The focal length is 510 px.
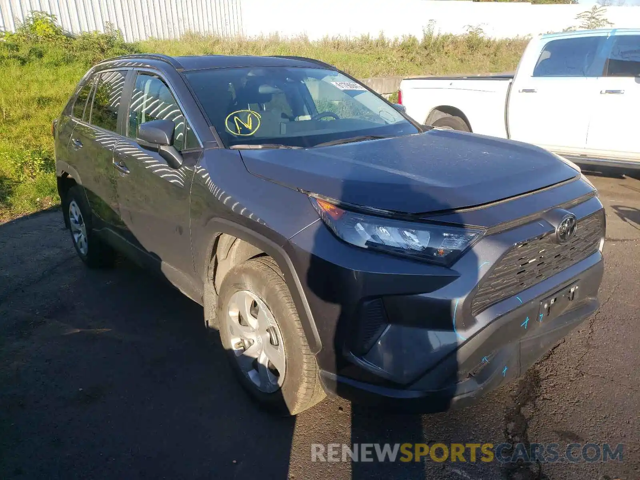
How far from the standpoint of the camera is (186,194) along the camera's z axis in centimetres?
295

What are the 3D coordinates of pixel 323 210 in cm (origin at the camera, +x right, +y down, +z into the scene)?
(1, -13, 224)

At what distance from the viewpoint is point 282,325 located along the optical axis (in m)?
2.40

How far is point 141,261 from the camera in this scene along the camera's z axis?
3711 mm

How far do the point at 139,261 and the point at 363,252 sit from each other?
7.27 feet

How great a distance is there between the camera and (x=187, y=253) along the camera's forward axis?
3.07 meters

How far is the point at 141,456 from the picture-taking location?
2.55 meters

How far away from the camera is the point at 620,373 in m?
2.98

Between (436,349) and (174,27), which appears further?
(174,27)

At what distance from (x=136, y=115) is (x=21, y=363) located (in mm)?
1848

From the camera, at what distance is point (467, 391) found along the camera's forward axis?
7.13ft

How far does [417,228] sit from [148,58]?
2635 mm

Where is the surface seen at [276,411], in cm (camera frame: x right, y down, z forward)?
(-23, 89, 268)

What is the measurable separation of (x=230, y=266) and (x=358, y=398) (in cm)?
108

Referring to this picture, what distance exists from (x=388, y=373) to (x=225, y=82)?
7.26 feet

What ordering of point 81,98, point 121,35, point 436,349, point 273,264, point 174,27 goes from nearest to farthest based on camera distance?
point 436,349
point 273,264
point 81,98
point 121,35
point 174,27

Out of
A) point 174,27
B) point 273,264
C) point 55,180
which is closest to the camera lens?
point 273,264

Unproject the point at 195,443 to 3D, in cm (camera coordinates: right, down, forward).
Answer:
(-64, 104, 262)

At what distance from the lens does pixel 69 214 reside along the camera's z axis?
489 cm

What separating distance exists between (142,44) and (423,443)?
1325 cm

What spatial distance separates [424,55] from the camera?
2039 cm

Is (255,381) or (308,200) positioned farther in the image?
(255,381)
